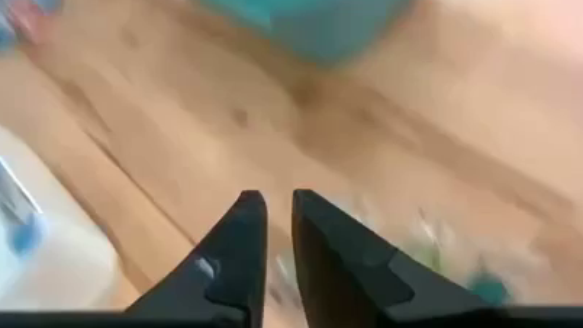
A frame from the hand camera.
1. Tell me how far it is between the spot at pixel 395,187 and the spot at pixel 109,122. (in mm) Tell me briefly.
Looks like 196 millimetres.
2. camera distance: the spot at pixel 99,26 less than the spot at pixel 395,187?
No
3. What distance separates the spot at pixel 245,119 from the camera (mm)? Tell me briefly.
Depth: 292 millimetres.
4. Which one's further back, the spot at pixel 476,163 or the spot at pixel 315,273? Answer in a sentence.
The spot at pixel 476,163 sits farther back.
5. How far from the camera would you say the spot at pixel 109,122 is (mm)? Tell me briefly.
Looks like 318 millimetres.
